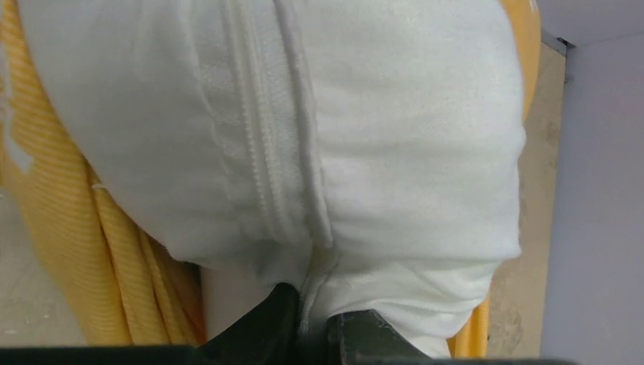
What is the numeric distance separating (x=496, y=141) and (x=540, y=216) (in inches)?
27.84

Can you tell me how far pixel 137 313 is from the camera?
0.140 meters

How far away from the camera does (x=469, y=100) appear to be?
10.9cm

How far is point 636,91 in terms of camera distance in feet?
2.321

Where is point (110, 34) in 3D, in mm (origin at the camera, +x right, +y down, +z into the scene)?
(-54, -38, 112)

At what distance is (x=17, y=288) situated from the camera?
0.292 meters

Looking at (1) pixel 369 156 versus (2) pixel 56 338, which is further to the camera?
(2) pixel 56 338

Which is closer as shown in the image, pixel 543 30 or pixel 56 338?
pixel 56 338

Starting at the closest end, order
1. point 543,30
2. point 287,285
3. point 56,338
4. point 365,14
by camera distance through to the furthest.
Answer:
point 365,14 → point 287,285 → point 56,338 → point 543,30

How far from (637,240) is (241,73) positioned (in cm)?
81.4

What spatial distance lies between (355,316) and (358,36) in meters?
0.067

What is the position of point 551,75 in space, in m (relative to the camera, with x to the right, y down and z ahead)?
(0.415, -0.192, 0.735)

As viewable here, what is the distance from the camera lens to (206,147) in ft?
0.363

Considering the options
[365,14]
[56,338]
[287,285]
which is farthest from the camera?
[56,338]

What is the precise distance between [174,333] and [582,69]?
89.2 cm

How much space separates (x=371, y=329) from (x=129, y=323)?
91 mm

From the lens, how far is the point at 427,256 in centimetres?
11.0

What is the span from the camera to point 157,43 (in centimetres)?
10.5

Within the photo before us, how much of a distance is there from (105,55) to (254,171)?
51 mm

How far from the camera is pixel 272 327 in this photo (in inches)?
3.54

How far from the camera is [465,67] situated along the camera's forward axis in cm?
10.8

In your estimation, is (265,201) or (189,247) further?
(189,247)

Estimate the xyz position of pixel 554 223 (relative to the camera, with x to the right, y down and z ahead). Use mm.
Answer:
(457, 81, 790)
